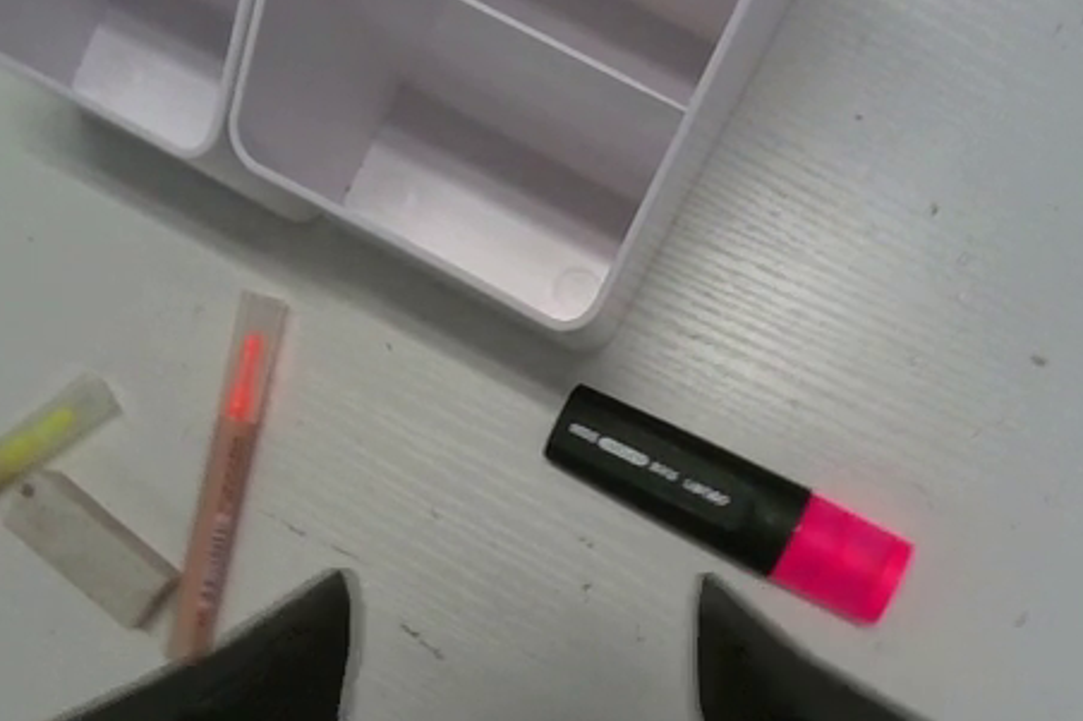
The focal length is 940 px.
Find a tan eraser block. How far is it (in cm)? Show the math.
Location: (51, 511)
Edges: (19, 488), (159, 604)
Size in the image = √((159 − 19)² + (604 − 488)²) = 182 px
Real size ≈ 5.7 cm
Distance from the camera = focal length × real size ÷ size in the image = 940 × 5.7 ÷ 182 = 29.4 cm
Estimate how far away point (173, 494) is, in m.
0.29
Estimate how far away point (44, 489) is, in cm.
28.5
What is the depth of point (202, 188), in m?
0.29
